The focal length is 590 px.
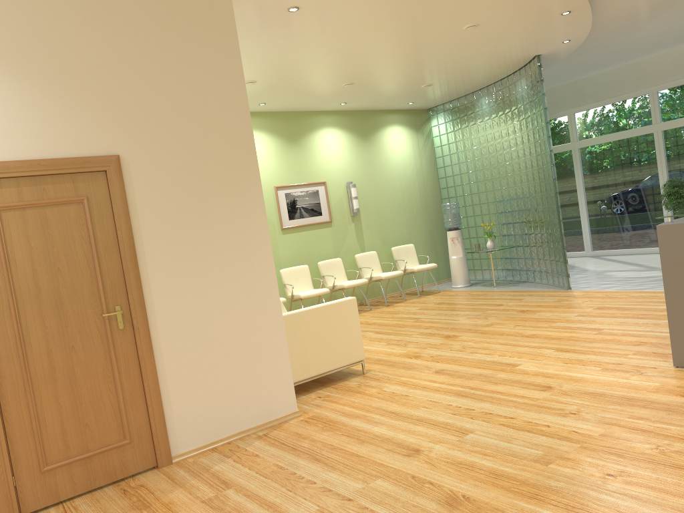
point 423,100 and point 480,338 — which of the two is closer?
point 480,338

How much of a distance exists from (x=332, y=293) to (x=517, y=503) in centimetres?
716

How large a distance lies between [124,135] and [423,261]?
784cm

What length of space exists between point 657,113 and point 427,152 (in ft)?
13.5

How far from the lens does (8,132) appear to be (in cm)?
356

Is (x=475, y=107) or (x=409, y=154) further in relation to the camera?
(x=409, y=154)

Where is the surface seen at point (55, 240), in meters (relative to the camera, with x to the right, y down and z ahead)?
(-1.79, -0.10, 3.70)

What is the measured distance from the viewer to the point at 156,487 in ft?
12.1

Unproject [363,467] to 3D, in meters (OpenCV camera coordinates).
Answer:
(0.13, 1.25, 3.51)

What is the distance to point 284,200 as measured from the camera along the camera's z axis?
9.43 meters

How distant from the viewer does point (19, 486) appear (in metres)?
3.53

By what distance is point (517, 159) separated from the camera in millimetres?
9561

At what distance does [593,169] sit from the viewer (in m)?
11.7

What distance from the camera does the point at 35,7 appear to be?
3681mm

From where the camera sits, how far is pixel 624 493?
2.77 meters

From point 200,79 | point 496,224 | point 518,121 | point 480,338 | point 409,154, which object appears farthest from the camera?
point 409,154

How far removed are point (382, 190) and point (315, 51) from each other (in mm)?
4372

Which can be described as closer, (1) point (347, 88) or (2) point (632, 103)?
(1) point (347, 88)

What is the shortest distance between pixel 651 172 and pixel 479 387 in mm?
8097

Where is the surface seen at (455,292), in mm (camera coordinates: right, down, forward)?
(1896, 610, 9919)

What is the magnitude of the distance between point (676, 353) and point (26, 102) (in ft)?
15.7

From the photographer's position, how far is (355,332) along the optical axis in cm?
555

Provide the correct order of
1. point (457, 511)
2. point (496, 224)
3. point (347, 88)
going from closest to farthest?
point (457, 511) → point (347, 88) → point (496, 224)
